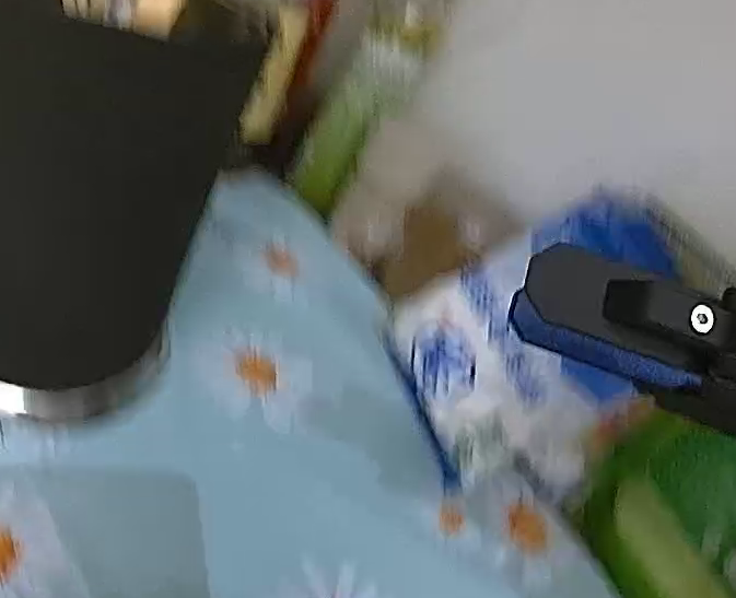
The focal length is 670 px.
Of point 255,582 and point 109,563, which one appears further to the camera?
point 255,582

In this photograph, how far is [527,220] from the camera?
1.384 feet

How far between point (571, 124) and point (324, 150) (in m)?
0.161

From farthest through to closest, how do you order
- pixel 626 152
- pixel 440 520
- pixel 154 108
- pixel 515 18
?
pixel 515 18 → pixel 626 152 → pixel 440 520 → pixel 154 108

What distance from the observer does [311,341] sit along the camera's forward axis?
35.8 centimetres

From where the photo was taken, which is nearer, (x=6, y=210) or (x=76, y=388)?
(x=6, y=210)

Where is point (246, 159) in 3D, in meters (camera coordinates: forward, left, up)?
(0.454, 0.079, 0.098)

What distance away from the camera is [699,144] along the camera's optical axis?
345 millimetres

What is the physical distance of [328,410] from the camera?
32.4cm

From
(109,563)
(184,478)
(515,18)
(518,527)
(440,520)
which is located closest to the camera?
(109,563)

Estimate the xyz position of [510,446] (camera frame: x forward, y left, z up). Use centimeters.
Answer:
(34.0, -7.5, -7.3)

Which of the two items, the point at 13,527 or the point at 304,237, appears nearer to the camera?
the point at 13,527

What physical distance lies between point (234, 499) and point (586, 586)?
0.642 feet

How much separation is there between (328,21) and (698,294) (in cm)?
35.6

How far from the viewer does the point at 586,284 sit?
147 mm

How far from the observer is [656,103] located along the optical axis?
35.8 centimetres

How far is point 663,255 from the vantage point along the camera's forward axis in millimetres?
337

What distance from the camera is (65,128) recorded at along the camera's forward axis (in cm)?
17.4

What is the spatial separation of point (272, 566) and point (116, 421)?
0.087 m

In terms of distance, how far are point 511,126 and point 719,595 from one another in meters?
0.297

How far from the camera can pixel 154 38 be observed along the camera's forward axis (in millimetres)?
167

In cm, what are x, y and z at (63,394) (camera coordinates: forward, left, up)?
(24.3, 11.8, -3.5)

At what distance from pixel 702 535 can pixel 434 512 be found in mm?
147
